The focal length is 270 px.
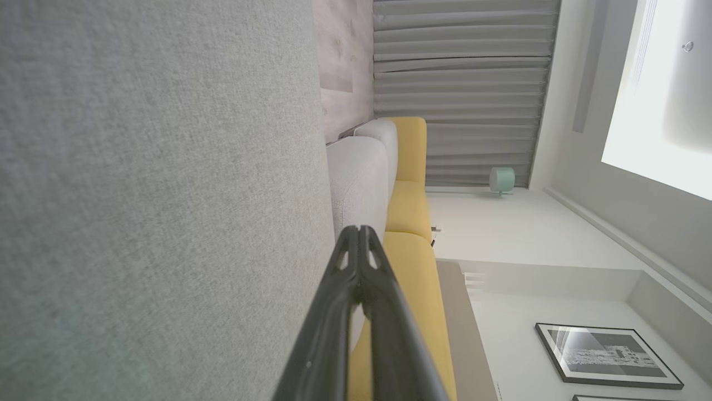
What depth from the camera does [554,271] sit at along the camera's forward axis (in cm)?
187.8

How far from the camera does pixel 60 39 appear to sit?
3.07 inches

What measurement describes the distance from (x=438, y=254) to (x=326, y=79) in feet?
4.726

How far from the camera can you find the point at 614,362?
140.8 cm

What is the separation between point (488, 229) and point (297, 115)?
2524mm

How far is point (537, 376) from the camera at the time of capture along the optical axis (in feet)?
4.528

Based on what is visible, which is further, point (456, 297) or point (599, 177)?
point (599, 177)

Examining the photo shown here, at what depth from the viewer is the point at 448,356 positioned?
953mm

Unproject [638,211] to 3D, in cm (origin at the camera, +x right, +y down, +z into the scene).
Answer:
(228.0, -0.7, 208.5)

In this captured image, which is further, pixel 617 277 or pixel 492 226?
pixel 492 226

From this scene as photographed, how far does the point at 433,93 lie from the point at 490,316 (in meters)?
2.610

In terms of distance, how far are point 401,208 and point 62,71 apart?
2.087 m

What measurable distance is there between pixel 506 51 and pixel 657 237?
234.9cm

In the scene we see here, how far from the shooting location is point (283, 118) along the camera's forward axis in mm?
225

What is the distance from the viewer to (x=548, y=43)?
114.12 inches

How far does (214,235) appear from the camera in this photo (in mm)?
148

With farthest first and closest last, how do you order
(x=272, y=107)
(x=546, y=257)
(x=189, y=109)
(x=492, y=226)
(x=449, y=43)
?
(x=449, y=43)
(x=492, y=226)
(x=546, y=257)
(x=272, y=107)
(x=189, y=109)

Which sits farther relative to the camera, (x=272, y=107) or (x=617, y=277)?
(x=617, y=277)

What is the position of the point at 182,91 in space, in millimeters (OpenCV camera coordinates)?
(-81, -57, 125)

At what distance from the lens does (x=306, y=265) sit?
277mm

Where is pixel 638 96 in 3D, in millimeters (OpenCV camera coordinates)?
(2320, -954, 2099)

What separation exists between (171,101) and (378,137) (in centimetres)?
173.5

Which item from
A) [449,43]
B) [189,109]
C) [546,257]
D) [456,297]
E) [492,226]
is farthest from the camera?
[449,43]
